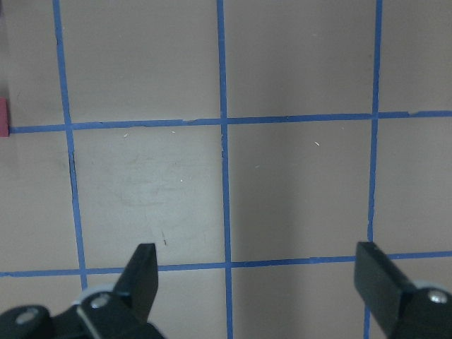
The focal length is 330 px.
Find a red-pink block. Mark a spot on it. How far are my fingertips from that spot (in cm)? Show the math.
Where the fingertips would meet: at (255, 248), depth: about 15.9 cm
Red-pink block: at (3, 117), depth: about 49.9 cm
Forward = object depth - fingertip depth = 49.9 - 15.9 = 34.0 cm
Right of the fingertips: about -35.7 cm
Down from the fingertips: about -11.6 cm
Distance = sqrt(forward^2 + right^2 + down^2) = sqrt(34.0^2 + (-35.7)^2 + (-11.6)^2) = 50.6 cm
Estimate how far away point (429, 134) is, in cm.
53.6
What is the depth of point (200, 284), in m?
0.562
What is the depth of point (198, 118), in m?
0.518
